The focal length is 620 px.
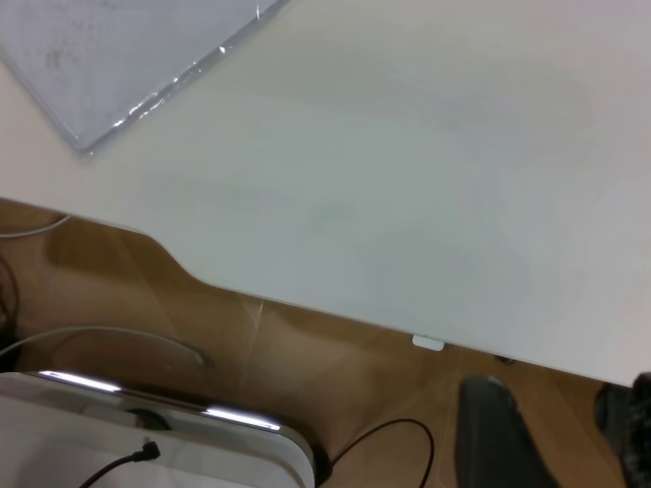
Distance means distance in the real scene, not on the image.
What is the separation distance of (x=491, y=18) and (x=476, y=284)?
189 mm

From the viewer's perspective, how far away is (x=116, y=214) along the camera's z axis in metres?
0.433

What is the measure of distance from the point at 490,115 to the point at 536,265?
0.109 m

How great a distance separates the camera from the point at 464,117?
43.5cm

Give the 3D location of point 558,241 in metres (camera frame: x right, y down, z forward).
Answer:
(0.163, -0.005, 0.424)

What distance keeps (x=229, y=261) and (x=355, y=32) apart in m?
0.187

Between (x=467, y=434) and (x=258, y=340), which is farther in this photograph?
(x=258, y=340)

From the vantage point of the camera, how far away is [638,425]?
124 millimetres

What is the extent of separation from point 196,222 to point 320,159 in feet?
0.319

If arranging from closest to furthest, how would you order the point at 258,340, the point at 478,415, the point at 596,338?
the point at 478,415 → the point at 596,338 → the point at 258,340

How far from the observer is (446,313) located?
42.1 centimetres

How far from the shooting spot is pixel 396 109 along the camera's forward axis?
1.432 ft

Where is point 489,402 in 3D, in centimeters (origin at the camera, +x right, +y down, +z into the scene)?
(3.0, 2.7, 11.0)

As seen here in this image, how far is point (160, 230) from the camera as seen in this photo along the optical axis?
431mm

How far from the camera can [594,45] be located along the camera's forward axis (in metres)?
0.438

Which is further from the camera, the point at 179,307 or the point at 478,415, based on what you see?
the point at 179,307

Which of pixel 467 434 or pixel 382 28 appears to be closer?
pixel 467 434

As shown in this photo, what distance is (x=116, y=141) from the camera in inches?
17.24

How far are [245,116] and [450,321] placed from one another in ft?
0.662

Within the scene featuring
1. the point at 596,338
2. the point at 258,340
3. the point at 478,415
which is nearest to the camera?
the point at 478,415

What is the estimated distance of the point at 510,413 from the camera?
4.20 inches

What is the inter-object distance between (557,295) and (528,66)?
0.161 metres

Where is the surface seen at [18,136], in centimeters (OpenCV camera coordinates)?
(-21.2, -7.9, 44.0)
